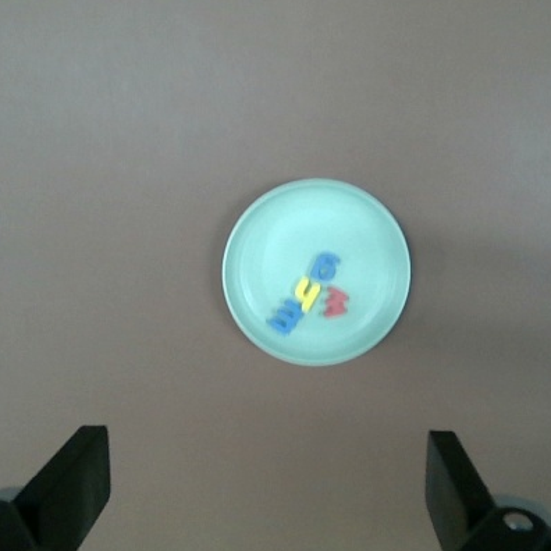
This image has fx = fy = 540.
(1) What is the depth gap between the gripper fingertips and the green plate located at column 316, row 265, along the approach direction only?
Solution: 428 millimeters.
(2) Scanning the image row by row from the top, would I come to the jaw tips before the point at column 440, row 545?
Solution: Yes.
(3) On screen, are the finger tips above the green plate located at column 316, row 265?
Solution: No.
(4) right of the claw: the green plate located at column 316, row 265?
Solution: Yes.
